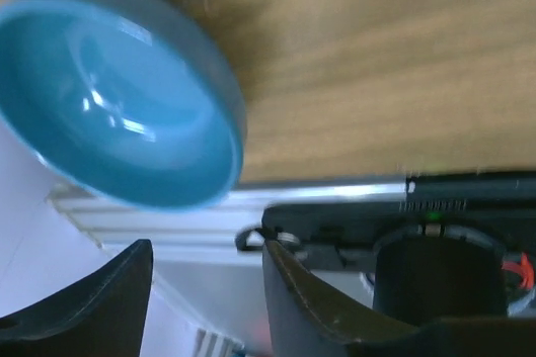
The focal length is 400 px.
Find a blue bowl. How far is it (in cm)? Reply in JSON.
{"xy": [106, 81], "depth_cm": 19.8}
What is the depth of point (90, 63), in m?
0.191
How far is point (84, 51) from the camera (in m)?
0.186
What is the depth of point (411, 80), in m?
0.156
